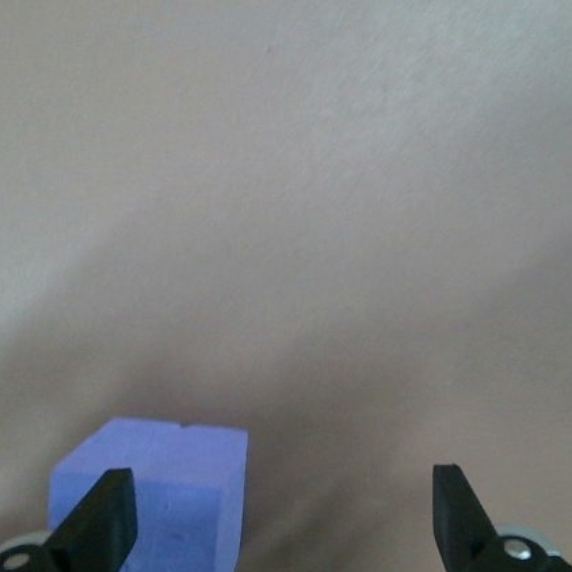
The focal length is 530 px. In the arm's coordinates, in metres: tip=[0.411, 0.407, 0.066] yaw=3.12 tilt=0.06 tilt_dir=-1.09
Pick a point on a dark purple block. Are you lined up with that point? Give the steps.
Dark purple block: at (156, 500)
Where the gripper would land: (299, 407)
Gap right in the image ≈ -0.046 m
Gap up in the image ≈ -0.014 m
Image right, in the arm's axes = (cos(yaw), sin(yaw)) = (cos(3.12), sin(3.12)) = (-1.000, 0.022)
Image up, in the arm's axes = (-sin(yaw), cos(yaw)) = (-0.022, -1.000)
Move = gap right × image right + gap up × image up = -0.046 × (-1.000, 0.022) + (-0.014) × (-0.022, -1.000) = (0.046, 0.013) m
New position = tip + move = (0.411, 0.407) + (0.046, 0.013) = (0.457, 0.420) m
Length of the move = √(0.046² + 0.013²) = 0.048 m
Lined up (within 0.02 m)? 0.048 ≥ 0.02, so no
